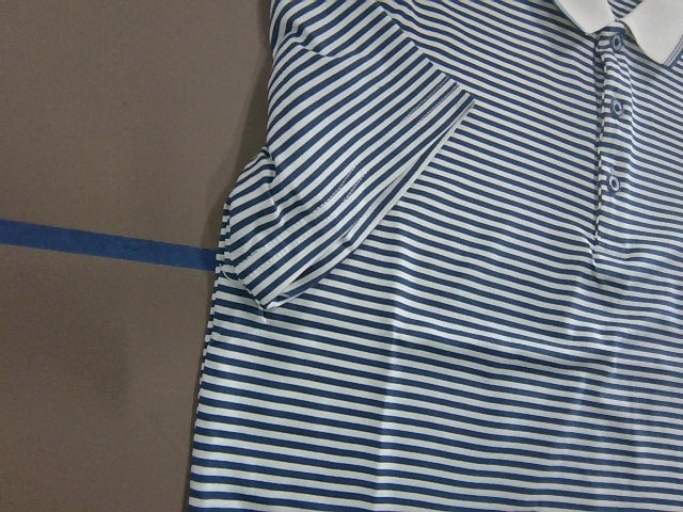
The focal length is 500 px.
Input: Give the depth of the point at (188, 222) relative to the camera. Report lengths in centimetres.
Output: 23.0 cm
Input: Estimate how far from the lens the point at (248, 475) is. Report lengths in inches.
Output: 8.6 in
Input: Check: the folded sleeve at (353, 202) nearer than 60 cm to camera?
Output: Yes
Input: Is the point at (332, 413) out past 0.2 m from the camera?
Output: Yes
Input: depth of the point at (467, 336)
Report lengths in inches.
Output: 10.5 in
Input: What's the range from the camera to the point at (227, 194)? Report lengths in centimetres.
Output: 23.7 cm
